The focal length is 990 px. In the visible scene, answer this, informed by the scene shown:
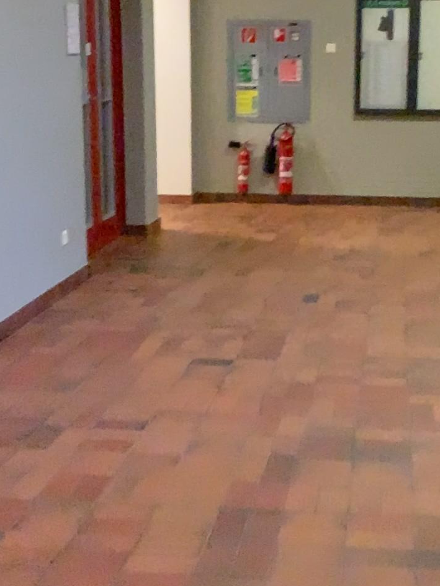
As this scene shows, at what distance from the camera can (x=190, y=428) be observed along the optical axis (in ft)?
12.8

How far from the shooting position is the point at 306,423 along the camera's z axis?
154 inches

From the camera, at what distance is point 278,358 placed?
4.75m

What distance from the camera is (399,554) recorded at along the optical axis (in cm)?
290

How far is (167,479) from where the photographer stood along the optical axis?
11.3ft

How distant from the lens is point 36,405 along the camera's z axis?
4163 mm
